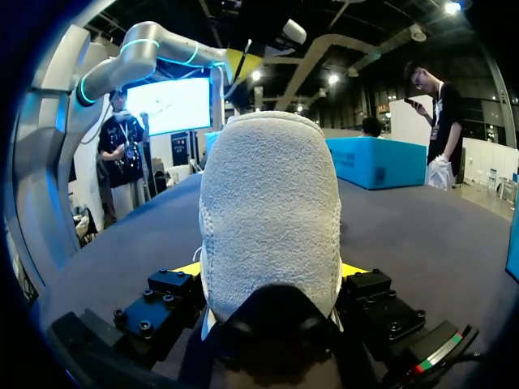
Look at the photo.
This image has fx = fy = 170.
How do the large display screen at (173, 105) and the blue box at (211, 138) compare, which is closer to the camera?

the large display screen

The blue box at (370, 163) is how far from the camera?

approx. 388 mm

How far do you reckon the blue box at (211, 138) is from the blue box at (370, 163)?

approx. 3092 mm

